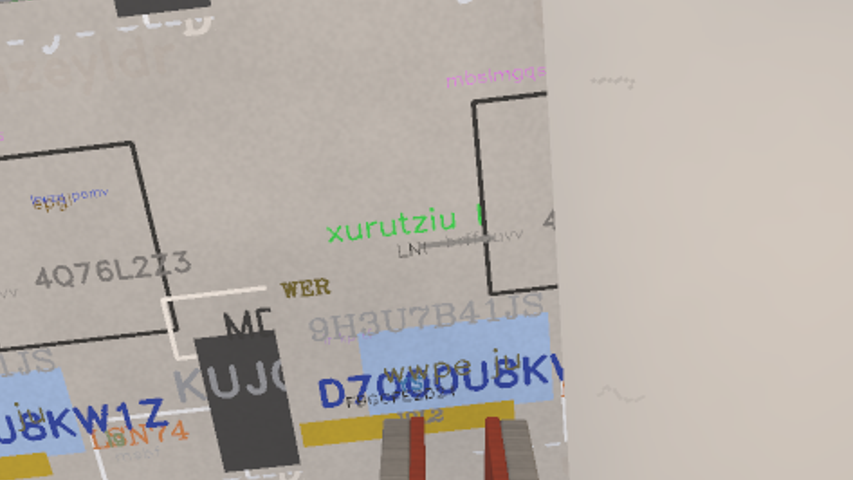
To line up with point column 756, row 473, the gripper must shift right.
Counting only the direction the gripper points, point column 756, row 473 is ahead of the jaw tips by 3.1 centimetres.
